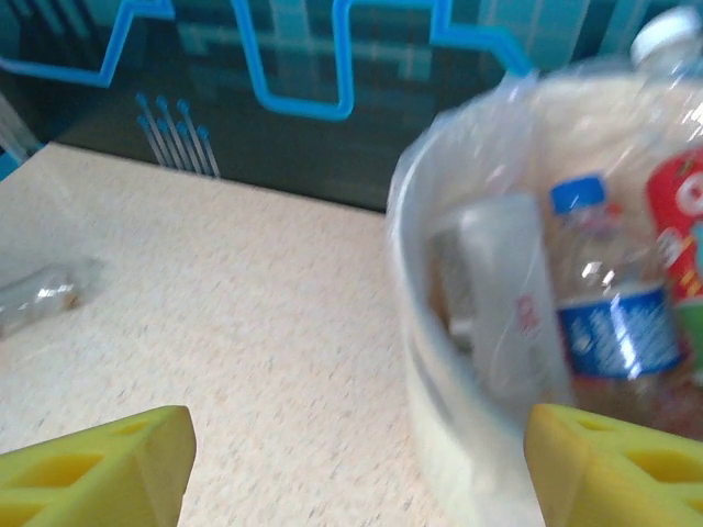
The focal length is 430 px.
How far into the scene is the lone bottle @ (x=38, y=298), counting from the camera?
52.2 cm.

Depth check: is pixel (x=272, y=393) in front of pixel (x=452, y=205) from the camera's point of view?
No.

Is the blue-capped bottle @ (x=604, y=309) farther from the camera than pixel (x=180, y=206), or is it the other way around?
Pixel (x=180, y=206).

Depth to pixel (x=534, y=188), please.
28.8 cm.

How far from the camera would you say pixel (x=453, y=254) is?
25.2 cm.

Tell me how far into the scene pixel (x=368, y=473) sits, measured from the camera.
41.1 cm.

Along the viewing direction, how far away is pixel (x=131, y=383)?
48.4 cm.

